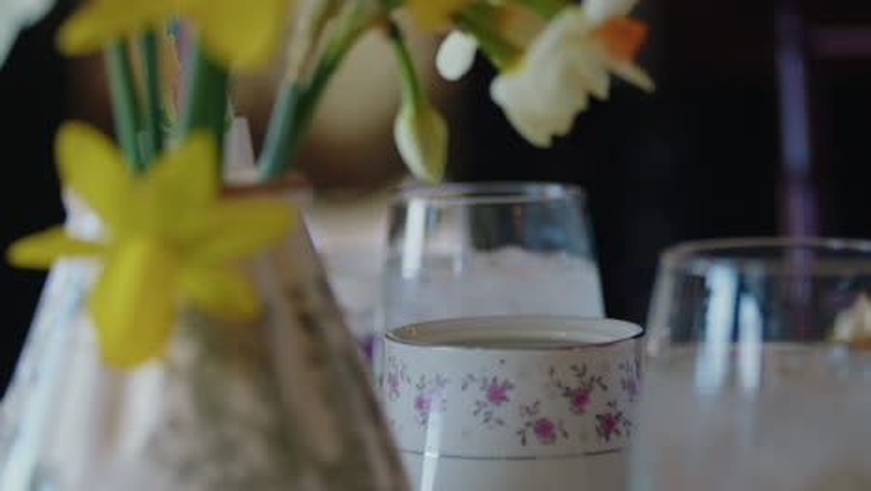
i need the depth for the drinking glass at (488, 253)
77.2cm
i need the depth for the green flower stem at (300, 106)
53.9cm
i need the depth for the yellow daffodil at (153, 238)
49.3cm
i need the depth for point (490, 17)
55.9cm
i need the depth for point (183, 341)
50.6cm
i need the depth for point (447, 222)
76.5cm
